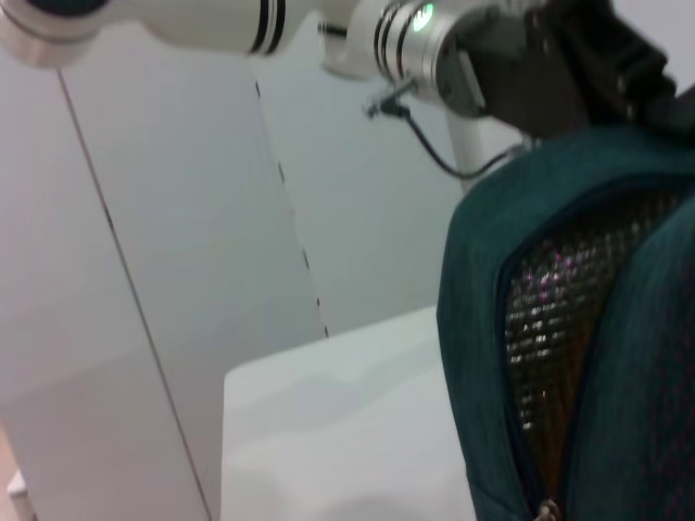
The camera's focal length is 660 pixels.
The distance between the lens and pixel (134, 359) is 1.26 m.
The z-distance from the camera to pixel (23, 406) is 1.28 m.
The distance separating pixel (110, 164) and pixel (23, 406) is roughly 0.50 m.
